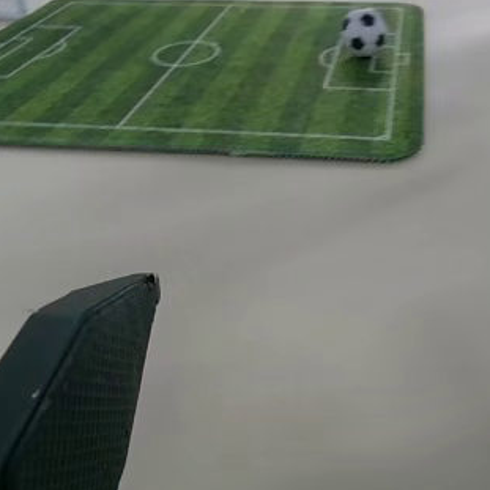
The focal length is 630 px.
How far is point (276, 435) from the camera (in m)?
0.123
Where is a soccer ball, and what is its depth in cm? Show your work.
Pixel: (363, 33)
Endpoints: (364, 8), (364, 57)
Apparent span = 57 - 8 = 49 px
True span ~ 2.1 cm
Depth = focal length * true span / apparent span = 630 * 2.1 / 49 = 27.0 cm
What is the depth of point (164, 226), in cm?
18.9
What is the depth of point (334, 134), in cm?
23.1
